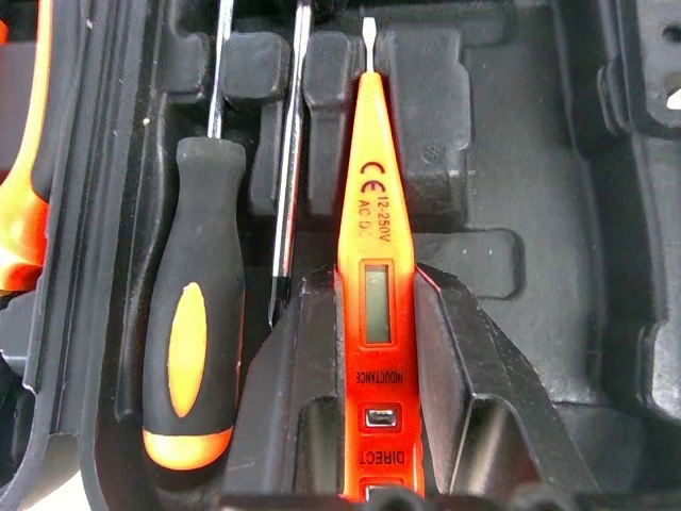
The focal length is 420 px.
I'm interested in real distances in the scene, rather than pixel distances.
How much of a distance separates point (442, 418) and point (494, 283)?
0.06m

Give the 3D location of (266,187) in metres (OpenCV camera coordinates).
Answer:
(-0.020, -0.019, 0.115)

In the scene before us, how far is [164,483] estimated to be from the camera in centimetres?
10.9

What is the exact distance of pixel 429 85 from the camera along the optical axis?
108 millimetres

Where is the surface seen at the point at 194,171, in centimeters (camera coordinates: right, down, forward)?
(-3.9, -2.3, 11.2)

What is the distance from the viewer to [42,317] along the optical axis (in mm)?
106

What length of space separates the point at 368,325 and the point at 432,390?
2.0cm

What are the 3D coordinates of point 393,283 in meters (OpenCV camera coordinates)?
(0.011, 0.006, 0.092)

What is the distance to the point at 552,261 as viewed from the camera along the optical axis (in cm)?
11.7

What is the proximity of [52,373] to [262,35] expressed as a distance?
0.343 ft

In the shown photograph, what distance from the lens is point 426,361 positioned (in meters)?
0.08

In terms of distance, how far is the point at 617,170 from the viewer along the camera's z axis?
0.11 meters

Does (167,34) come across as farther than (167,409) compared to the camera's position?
Yes

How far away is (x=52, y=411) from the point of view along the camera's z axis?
10.3 centimetres

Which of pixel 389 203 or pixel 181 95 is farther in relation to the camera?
pixel 181 95

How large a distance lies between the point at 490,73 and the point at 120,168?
0.11 m

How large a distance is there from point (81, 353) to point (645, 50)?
15.5 cm

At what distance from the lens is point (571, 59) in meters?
0.12

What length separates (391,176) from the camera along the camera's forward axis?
0.10 m

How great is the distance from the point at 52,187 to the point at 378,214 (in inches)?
3.39
